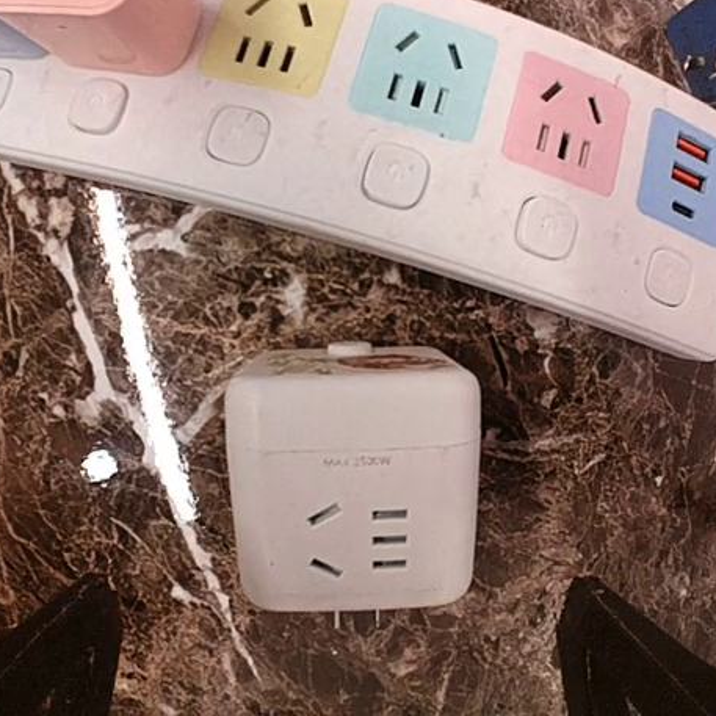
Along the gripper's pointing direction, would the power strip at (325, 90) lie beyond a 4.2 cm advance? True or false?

True.

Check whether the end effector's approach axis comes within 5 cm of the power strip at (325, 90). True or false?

False.

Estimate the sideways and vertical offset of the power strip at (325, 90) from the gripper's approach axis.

0.5 cm left, 9.0 cm up.

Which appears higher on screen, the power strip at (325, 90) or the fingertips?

The power strip at (325, 90).

